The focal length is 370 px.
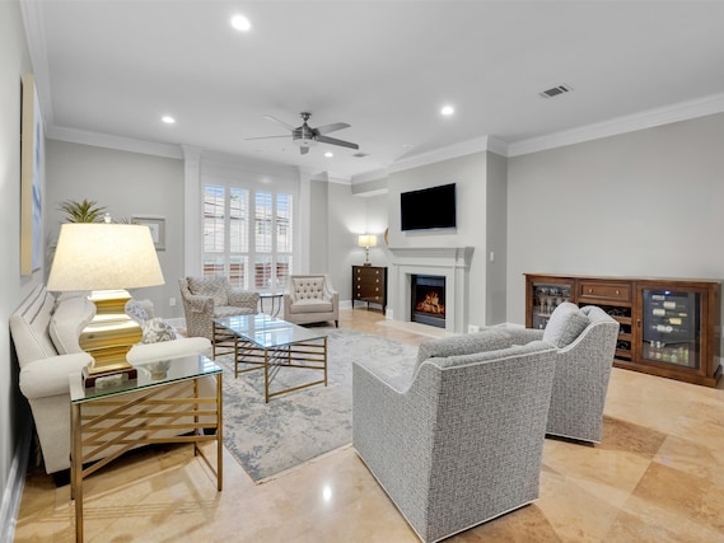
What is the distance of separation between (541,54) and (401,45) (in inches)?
44.2

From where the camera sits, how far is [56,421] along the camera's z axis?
1.79 metres

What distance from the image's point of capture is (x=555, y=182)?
4948 mm

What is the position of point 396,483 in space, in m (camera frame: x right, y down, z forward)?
(0.15, 0.96, 1.69)

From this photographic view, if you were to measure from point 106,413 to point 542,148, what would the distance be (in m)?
5.44

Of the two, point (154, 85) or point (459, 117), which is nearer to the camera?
point (154, 85)

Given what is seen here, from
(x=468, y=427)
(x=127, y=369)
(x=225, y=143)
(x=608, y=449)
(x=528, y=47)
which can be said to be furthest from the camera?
(x=225, y=143)

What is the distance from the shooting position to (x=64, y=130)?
470 cm

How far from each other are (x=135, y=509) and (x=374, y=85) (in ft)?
11.8

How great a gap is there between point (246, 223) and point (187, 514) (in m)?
5.27

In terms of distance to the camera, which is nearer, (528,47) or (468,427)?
(468,427)

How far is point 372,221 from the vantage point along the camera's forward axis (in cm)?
795

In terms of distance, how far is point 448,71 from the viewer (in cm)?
327

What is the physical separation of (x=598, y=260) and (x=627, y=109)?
5.50ft

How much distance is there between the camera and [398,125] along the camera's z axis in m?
4.56

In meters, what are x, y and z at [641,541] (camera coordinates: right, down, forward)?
(1.17, 1.13, 1.59)

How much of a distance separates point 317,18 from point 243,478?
2.90 meters

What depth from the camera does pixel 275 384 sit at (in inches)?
128

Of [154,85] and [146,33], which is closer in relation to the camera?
[146,33]

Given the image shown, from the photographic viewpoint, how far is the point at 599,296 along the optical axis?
4.07 m

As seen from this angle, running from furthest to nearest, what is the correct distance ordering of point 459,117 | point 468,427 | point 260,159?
1. point 260,159
2. point 459,117
3. point 468,427

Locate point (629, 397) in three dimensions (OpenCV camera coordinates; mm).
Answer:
(2228, 1052, 3170)

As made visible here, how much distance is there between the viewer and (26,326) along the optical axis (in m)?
1.89
